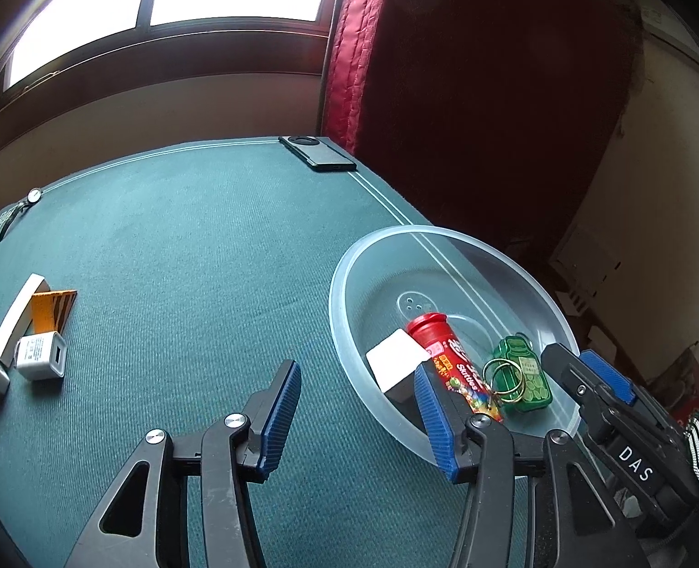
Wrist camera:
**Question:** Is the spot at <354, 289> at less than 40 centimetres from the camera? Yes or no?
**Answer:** Yes.

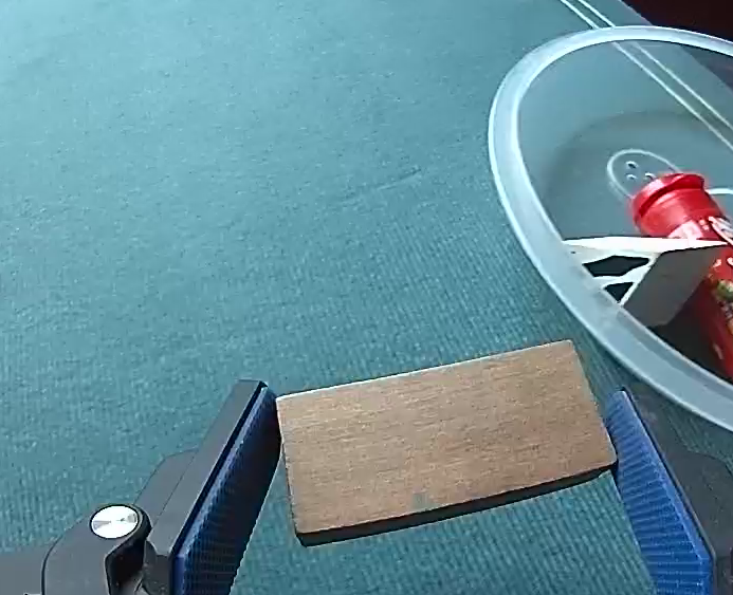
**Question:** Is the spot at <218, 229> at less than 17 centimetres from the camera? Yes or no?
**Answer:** No.

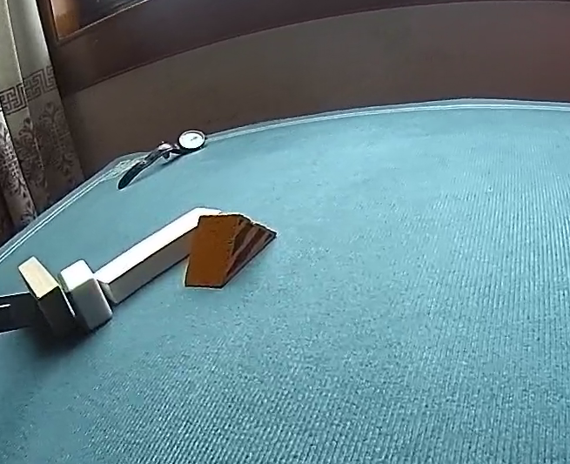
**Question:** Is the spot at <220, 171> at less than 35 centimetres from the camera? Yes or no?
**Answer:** No.

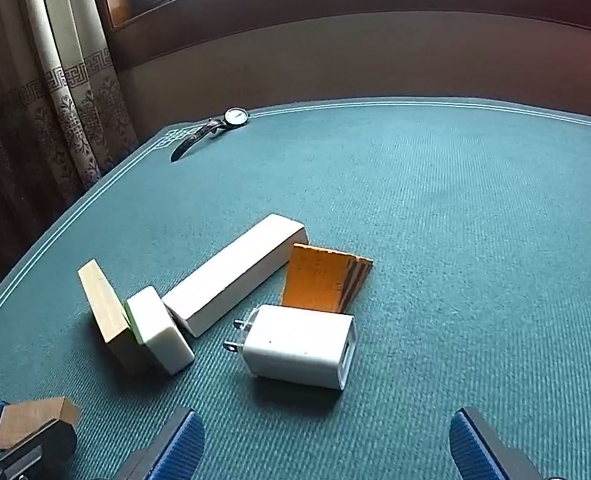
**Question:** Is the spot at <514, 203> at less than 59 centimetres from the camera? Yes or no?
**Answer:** Yes.

